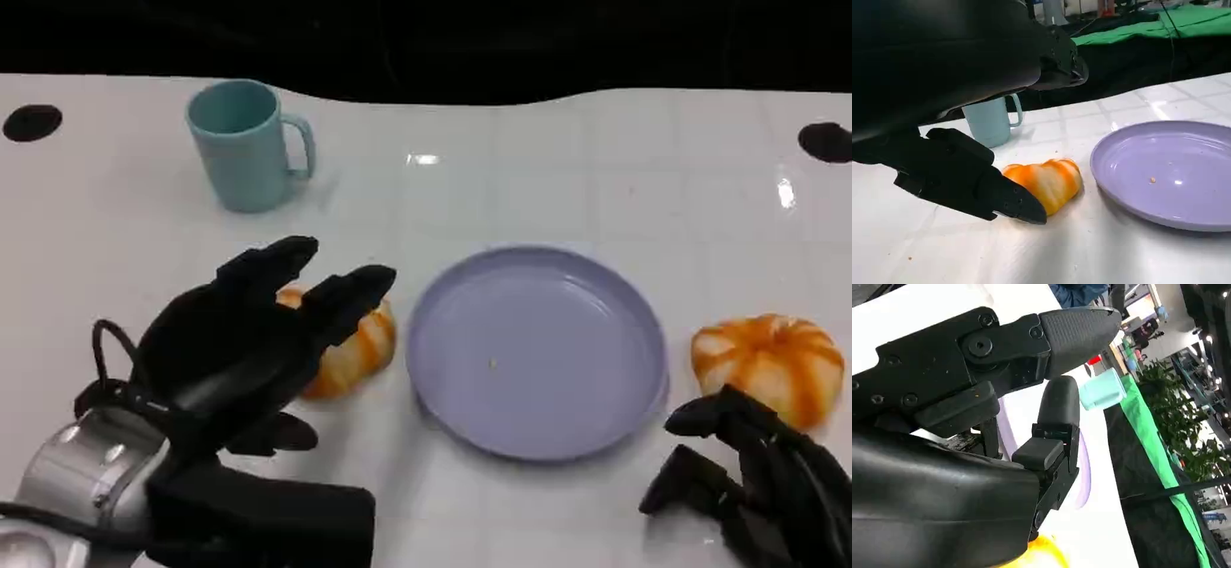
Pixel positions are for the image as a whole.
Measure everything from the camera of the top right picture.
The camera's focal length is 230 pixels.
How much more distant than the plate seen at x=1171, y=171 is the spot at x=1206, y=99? 173 mm
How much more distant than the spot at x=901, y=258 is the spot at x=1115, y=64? 517 mm
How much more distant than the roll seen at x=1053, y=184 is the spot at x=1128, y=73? 518 mm
